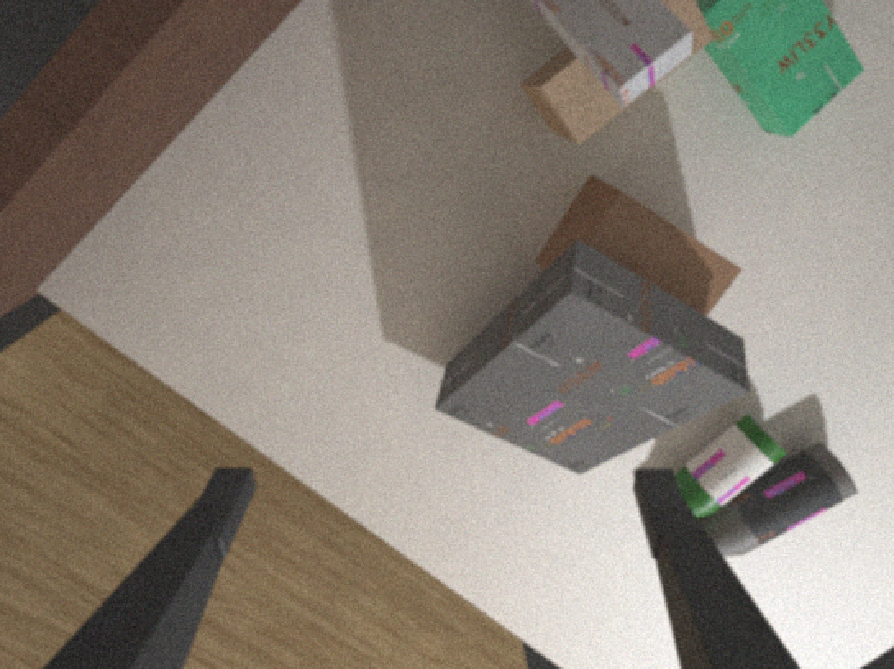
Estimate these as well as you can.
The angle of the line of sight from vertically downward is 24 degrees.
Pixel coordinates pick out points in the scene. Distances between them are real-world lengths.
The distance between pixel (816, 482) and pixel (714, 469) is 9.5 centimetres.
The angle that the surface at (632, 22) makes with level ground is 41 degrees.
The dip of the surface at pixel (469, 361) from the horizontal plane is 90 degrees.
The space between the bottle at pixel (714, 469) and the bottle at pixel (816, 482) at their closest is 0.6 centimetres.
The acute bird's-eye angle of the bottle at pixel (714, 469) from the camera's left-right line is 46 degrees.
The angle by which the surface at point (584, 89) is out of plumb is 90 degrees.
